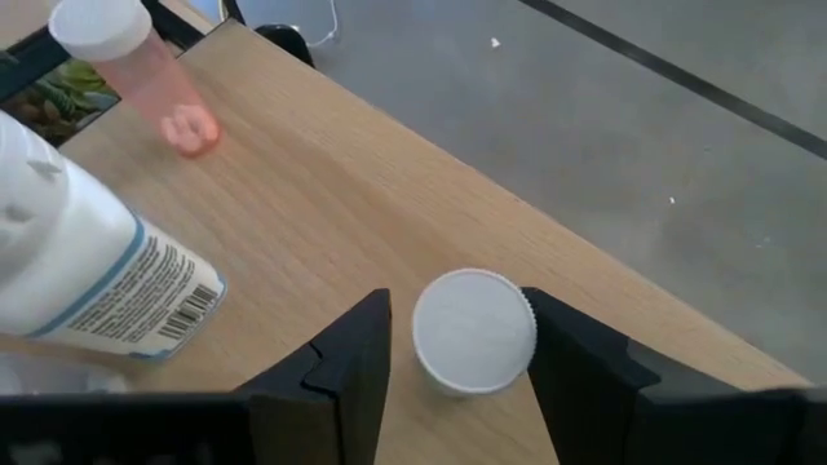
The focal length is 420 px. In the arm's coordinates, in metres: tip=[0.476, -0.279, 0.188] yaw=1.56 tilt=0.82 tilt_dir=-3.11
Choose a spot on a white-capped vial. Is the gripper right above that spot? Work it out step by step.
White-capped vial: at (474, 328)
Going straight down, the gripper lands at: (461, 303)
Offset right in the image ≈ 0.002 m
Offset up in the image ≈ -0.011 m
Image right, in the arm's axes = (cos(yaw), sin(yaw)) = (cos(1.56), sin(1.56)) = (0.011, 1.000)
Image up, in the arm's axes = (-sin(yaw), cos(yaw)) = (-1.000, 0.011)
Move = offset right × image right + offset up × image up = 0.002 × (0.011, 1.000) + (-0.011) × (-1.000, 0.011) = (0.011, 0.002) m
Target = tip + move = (0.476, -0.279) + (0.011, 0.002) = (0.487, -0.277) m
Length of the move = √(0.011² + 0.002²) = 0.011 m
Lined up (within 0.02 m)? 0.011 < 0.02, so yes
